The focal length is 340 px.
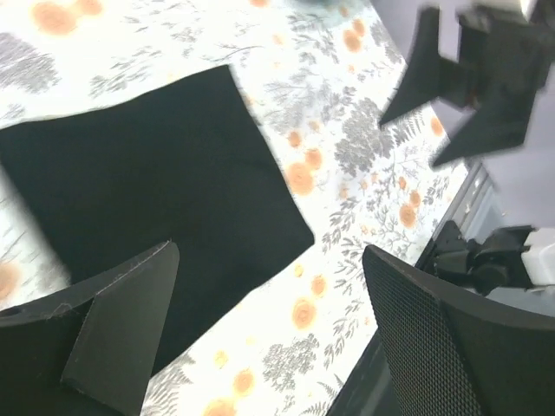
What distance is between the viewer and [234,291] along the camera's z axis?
0.373 meters

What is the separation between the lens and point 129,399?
0.338ft

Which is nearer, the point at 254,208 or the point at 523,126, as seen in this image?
the point at 523,126

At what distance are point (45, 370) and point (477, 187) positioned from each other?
2.539 ft

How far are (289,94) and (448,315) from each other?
0.432 m

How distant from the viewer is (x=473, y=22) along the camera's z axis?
0.298 m

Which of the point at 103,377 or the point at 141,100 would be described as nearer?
the point at 103,377

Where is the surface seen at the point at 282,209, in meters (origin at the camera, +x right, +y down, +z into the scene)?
(0.014, -0.002, 0.425)

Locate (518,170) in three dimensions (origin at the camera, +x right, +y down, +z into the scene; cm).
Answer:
(50.6, -8.3, 68.7)

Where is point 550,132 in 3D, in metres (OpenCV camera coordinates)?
(0.506, -0.143, 0.608)

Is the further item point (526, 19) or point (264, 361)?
point (264, 361)

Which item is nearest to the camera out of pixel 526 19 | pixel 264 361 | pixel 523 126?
pixel 526 19

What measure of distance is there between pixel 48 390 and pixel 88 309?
18 mm

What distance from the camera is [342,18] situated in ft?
1.820

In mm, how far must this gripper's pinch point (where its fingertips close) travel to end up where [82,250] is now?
230

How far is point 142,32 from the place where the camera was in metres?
0.374

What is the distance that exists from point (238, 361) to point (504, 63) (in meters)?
0.365

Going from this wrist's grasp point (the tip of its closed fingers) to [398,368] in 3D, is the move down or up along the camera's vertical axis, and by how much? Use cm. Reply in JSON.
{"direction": "down", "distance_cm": 3.2}

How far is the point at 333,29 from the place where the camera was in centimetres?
53.7

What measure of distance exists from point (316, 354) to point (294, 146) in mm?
267

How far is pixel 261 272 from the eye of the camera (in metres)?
0.395

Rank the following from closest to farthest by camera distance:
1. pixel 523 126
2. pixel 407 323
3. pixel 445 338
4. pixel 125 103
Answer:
pixel 445 338 < pixel 407 323 < pixel 523 126 < pixel 125 103

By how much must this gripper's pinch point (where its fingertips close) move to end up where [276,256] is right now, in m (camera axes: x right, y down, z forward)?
(0.008, 0.036, 0.260)

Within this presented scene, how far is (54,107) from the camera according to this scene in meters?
0.316

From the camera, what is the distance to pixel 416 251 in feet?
1.795

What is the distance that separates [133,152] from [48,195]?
0.286 feet

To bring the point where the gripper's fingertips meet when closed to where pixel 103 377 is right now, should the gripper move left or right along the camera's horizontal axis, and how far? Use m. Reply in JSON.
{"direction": "left", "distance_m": 0.042}
